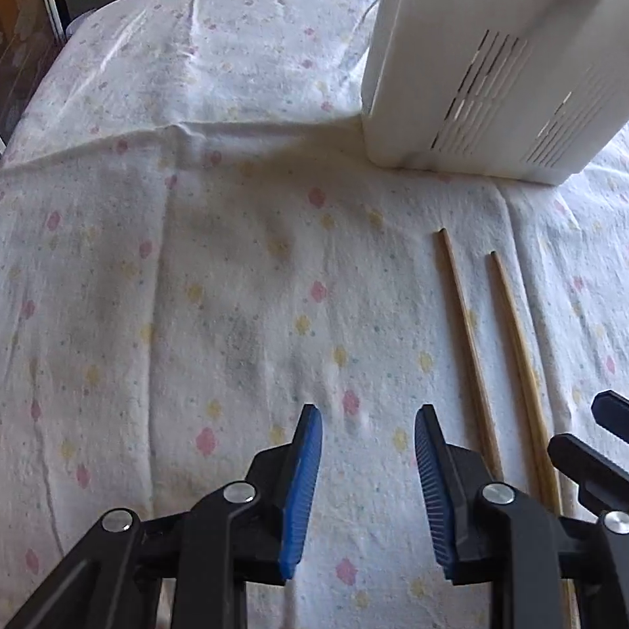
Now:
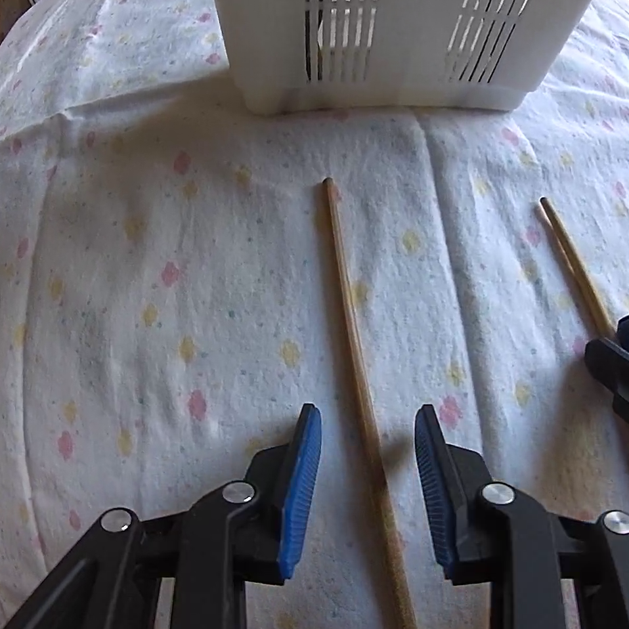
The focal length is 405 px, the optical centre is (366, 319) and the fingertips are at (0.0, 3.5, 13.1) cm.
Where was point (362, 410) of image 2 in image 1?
[482, 406]
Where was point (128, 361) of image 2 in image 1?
[282, 364]
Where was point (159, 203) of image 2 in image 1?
[300, 229]
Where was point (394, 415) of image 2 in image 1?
[499, 410]
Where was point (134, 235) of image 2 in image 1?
[279, 254]
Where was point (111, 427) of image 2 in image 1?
[263, 423]
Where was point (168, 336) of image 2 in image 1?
[322, 344]
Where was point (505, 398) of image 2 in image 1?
[567, 397]
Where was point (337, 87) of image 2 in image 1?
[449, 157]
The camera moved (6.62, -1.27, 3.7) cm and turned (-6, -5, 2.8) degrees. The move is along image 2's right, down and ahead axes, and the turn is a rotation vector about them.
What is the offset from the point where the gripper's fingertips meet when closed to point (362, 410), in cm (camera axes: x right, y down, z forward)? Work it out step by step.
Same point in image 1: (482, 406)
Lens distortion: small
With the camera's turn undone = (482, 406) rotated by (6, 5, -2.8) degrees = (522, 358)
Shift in x = 522 − 362 = 160 px
Pixels from centre = 522 − 366 = 156 px
Depth = (focal length × move right − pixels from centre × move ahead) ÷ shift = (405 × 6.62 − 156 × 3.7) ÷ 160 = (2681.1 − 577.2) ÷ 160 = 2103.9 ÷ 160 = 13.1 cm
Right of the camera = (x − centre x) × depth ÷ focal length = (362 − 366) × 13.1 ÷ 405 = -0.1 cm
Down from the camera = (y − centre y) × depth ÷ focal length = (410 − 319) × 13.1 ÷ 405 = 2.9 cm
From the fingertips = (right, down, depth) − fingertips = (-0.1, 2.9, 13.1) − (0.0, 3.5, 13.1) = (-0.1, -0.6, 0.0) cm
Between the fingers? yes
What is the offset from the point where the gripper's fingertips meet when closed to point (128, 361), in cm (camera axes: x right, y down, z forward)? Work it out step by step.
Same point in image 1: (282, 364)
Lens distortion: too large to triangulate
Depth ≈ 12.7 cm
Right of the camera ≈ -8.5 cm
Down from the camera ≈ 1.5 cm
From the fingertips = (right, down, depth) − fingertips = (-8.5, 1.5, 12.7) − (0.0, 3.5, 13.1) = (-8.5, -2.0, -0.4) cm
Between the fingers? no
